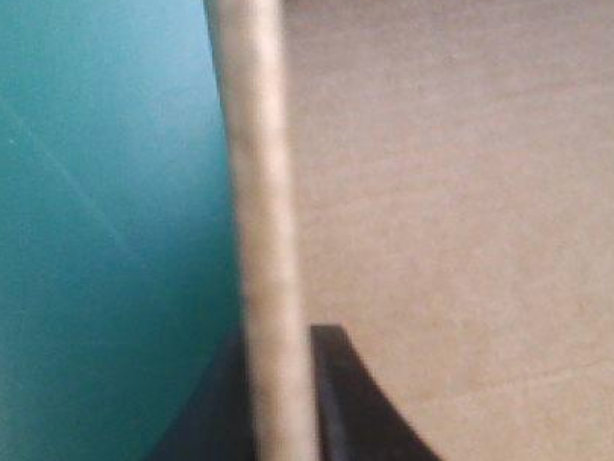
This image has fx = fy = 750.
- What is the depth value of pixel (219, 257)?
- About 0.233 m.
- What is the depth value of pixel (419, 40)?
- About 0.152 m.
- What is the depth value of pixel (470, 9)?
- About 0.154 m.
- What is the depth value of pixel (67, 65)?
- About 0.229 m.
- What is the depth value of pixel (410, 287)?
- About 0.157 m.
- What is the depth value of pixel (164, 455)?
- About 0.082 m.
